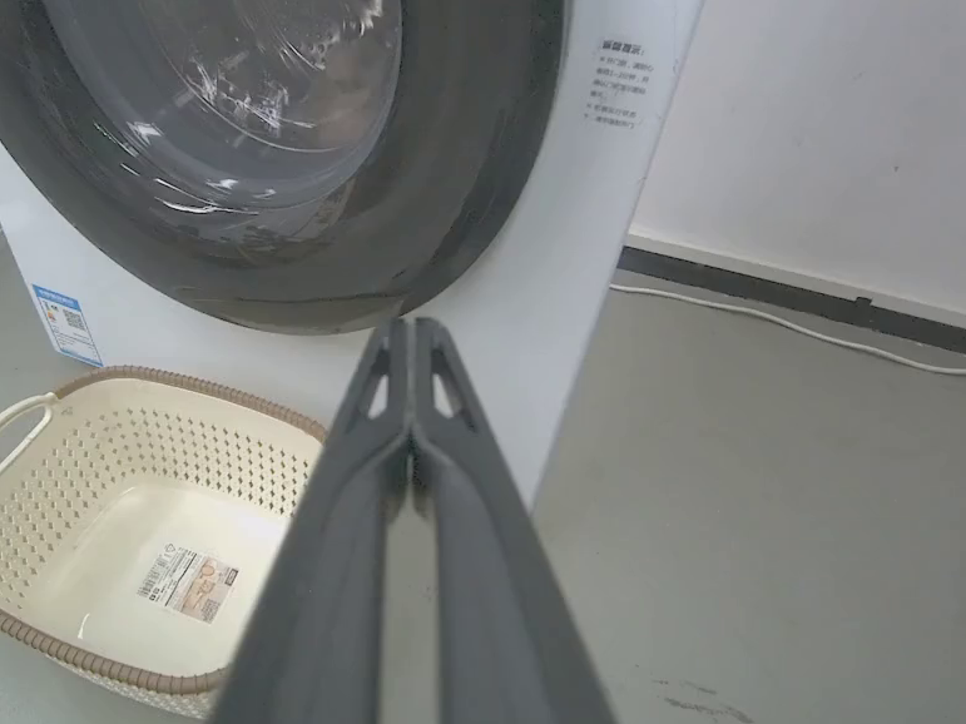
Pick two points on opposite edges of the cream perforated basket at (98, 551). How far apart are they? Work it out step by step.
True size ≈ 25.3 cm
Edge pixels: (53, 658), (174, 374)
Apparent size = √((174 - 53)² + (658 - 374)²) = 309 px
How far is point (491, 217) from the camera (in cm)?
36.4
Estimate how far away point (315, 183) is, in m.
0.478
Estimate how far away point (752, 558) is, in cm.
63.1
